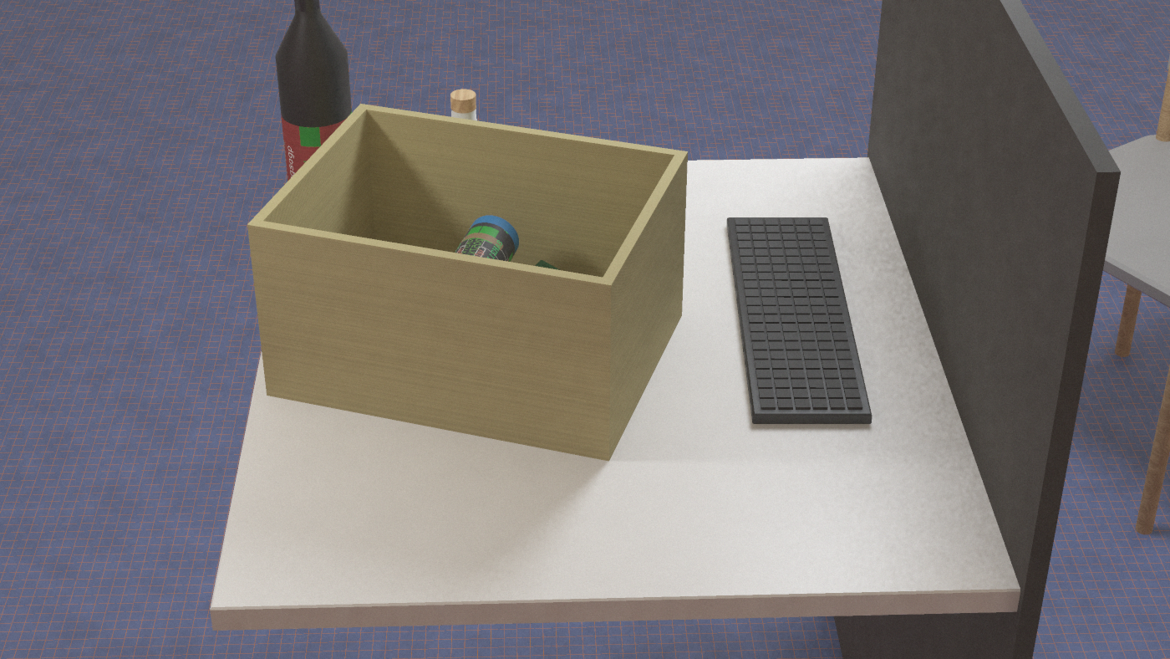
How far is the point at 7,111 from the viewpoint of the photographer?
4.381m

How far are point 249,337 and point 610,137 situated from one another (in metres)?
1.101

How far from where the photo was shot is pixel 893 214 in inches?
93.38

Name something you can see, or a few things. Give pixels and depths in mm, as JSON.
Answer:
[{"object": "keyboard", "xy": [795, 324], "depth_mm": 2153}]

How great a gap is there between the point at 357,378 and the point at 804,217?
0.671m

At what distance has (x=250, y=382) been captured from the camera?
3.441 metres

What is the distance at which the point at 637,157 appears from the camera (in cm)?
208.9

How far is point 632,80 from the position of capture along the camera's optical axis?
14.856 ft

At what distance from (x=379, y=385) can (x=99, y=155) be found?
240.8cm

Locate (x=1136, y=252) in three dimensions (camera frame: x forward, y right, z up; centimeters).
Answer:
(294.6, 88.1, 12.4)

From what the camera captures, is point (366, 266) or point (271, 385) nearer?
point (366, 266)

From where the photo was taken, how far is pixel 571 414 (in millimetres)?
1942

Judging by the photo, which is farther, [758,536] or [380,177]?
[380,177]

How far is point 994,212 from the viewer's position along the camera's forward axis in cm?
186.1

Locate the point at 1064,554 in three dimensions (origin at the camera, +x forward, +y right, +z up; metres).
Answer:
(3.031, 0.788, -0.370)

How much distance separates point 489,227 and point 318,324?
0.237 metres

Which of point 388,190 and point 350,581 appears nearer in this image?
point 350,581

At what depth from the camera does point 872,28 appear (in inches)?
188.74
